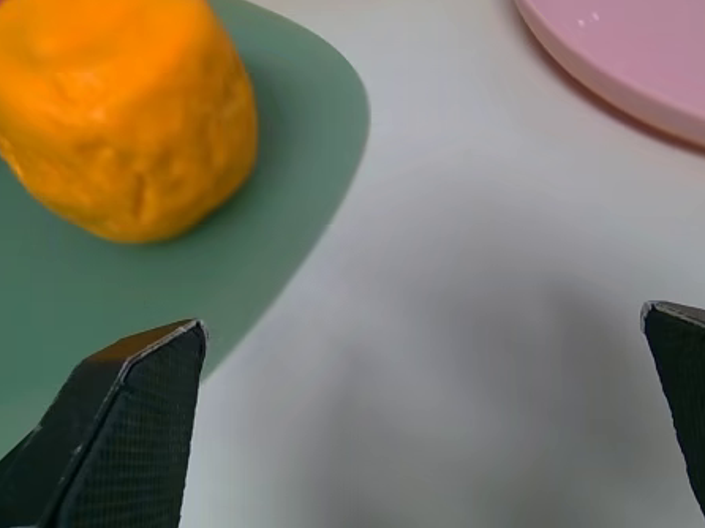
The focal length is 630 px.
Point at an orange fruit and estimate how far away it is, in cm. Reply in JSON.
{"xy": [120, 98], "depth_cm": 13.5}
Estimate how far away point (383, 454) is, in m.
0.151
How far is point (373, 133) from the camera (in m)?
0.209
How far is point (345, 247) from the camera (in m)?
0.185
